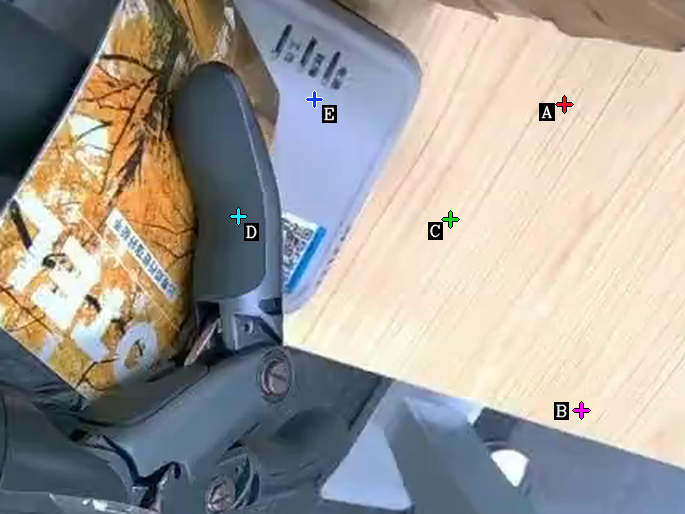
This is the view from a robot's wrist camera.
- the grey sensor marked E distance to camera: 18 cm
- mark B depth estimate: 37 cm
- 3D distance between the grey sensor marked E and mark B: 25 cm
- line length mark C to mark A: 6 cm
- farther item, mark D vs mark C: mark C
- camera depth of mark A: 27 cm
